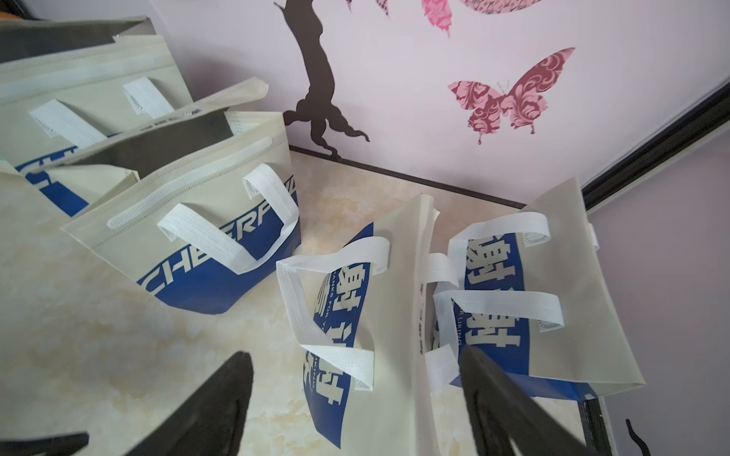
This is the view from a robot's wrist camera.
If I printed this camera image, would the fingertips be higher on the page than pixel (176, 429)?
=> Yes.
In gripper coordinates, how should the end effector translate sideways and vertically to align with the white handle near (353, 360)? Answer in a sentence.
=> The in-plane displacement from the gripper axis to the white handle near (353, 360) amounts to 0.3 centimeters left and 9.4 centimeters down.
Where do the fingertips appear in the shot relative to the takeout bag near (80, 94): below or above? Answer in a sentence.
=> In the shot, the fingertips are below the takeout bag near (80, 94).
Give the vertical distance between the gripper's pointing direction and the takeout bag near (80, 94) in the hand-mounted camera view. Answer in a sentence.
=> According to the wrist camera, the takeout bag near (80, 94) sits relative to the claw's center line at 7.8 centimeters up.
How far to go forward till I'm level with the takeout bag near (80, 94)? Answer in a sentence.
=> In the gripper's forward direction, the gap from the tips to the takeout bag near (80, 94) measures 21.8 centimeters.
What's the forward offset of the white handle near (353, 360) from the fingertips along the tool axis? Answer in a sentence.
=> Only counting the approach direction, the white handle near (353, 360) is forward of the fingertip plane by 7.1 centimeters.
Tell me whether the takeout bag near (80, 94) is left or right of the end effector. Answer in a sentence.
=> With the gripper as reference, the takeout bag near (80, 94) sits to the left.
